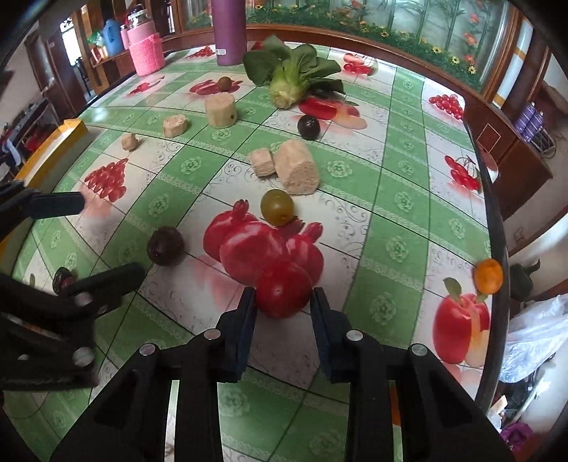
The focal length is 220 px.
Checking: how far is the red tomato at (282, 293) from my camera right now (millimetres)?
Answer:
Roughly 103 mm.
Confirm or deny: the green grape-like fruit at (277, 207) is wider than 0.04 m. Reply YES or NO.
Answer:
NO
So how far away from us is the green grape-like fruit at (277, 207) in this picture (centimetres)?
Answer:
Roughly 14.4 cm.
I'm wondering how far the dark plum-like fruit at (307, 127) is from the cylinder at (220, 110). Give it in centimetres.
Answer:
9.2 cm
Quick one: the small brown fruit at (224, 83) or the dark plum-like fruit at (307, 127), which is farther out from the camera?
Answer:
That's the small brown fruit.
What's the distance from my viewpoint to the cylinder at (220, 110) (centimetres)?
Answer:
It's roughly 19.1 cm from the lens.
